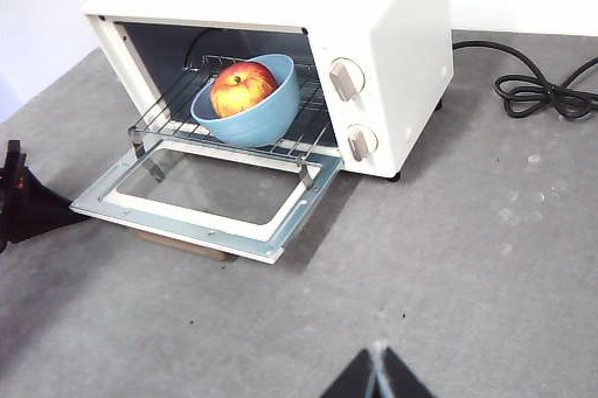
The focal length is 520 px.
**At what distance from the camera does the oven appear, in m? Number only.**
0.469

**Straight-line distance, the apple seen at column 245, row 83 to the blue bowl seen at column 258, row 126, in m? Number only.**
0.048

**What depth does the camera see the blue bowl at, in m? Number only.**
0.530

**0.03 metres wide hole, the apple pass or not**
no

